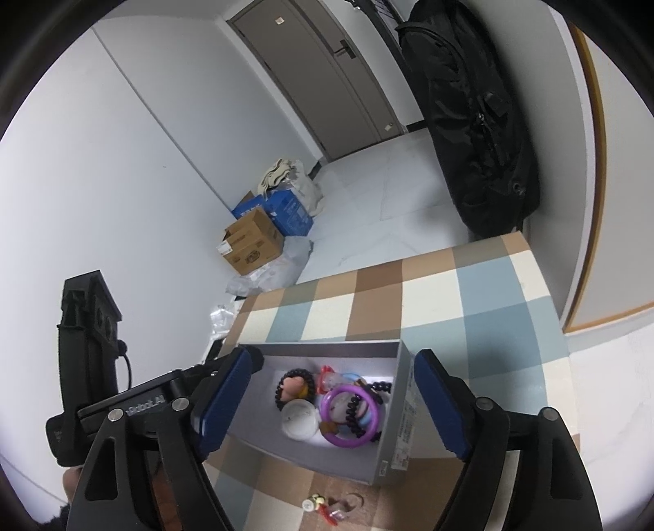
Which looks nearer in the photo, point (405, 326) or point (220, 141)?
point (405, 326)

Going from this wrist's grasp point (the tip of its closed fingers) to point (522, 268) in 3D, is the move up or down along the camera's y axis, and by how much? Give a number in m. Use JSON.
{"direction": "up", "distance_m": 0.052}

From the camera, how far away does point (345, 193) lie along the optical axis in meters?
1.647

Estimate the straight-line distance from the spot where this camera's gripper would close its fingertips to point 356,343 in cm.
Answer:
5.3

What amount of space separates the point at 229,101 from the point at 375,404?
80.51 inches

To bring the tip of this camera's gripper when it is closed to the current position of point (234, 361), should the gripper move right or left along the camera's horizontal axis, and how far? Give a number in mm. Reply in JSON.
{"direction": "left", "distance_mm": 41}

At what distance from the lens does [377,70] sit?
1.584 meters

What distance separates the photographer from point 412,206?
1154 mm

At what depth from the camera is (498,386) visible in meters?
0.151

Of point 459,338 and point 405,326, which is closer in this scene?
point 459,338

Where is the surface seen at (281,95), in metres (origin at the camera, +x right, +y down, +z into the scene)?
(-0.506, -1.807, 1.885)

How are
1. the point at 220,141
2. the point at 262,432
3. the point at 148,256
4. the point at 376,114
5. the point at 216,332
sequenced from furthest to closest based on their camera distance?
the point at 376,114
the point at 220,141
the point at 216,332
the point at 148,256
the point at 262,432

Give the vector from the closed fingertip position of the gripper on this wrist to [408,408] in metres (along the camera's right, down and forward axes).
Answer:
(0.051, 0.050, 0.026)

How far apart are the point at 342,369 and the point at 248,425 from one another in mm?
138

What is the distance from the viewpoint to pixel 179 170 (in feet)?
3.409

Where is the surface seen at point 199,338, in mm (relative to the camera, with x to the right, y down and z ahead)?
(-623, 250, 1037)

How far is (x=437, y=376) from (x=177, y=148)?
150.4 cm

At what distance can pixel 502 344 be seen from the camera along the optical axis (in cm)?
17.1

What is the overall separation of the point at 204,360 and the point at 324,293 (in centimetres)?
96.8

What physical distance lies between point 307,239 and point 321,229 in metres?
0.187

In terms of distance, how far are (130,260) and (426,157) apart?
1.777 metres

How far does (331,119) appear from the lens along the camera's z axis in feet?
6.744

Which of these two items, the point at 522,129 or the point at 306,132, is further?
the point at 306,132

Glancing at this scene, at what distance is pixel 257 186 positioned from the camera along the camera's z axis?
5.156 ft

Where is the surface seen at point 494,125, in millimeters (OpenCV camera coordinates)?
(224, -222, 246)

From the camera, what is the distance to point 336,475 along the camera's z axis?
0.377 feet

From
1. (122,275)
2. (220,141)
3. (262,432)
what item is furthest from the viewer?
(220,141)
